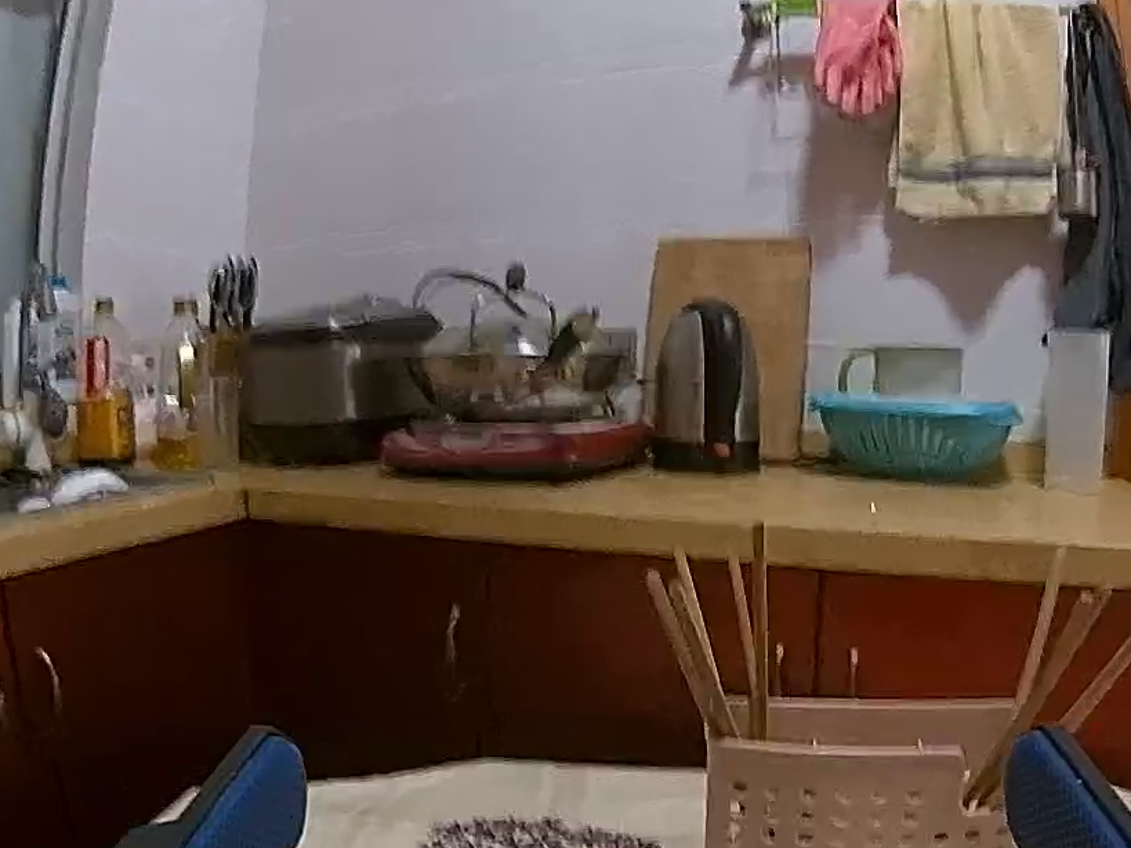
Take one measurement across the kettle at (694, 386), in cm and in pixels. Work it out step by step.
Real span ~ 14.0 cm
Opposite edges: (653, 386), (757, 386)
Apparent span = 757 - 653 = 104 px
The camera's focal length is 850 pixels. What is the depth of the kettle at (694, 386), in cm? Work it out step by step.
Depth = focal length * real span / apparent span = 850 * 14.0 / 104 = 114.4 cm
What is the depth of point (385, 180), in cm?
153.1
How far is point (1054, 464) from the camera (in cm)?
103.4
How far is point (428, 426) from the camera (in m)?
1.115
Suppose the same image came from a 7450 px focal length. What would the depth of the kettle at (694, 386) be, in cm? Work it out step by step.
Depth = focal length * real span / apparent span = 7450 * 14.0 / 104 = 1002.9 cm
